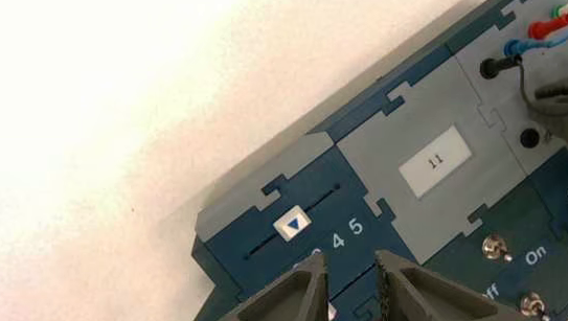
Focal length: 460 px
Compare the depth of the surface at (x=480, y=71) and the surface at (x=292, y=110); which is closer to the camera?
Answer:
The surface at (x=480, y=71)
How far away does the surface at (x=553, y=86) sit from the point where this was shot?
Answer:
11 in
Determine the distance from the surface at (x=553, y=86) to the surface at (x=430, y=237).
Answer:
5 in
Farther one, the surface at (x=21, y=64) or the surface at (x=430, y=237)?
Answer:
The surface at (x=21, y=64)
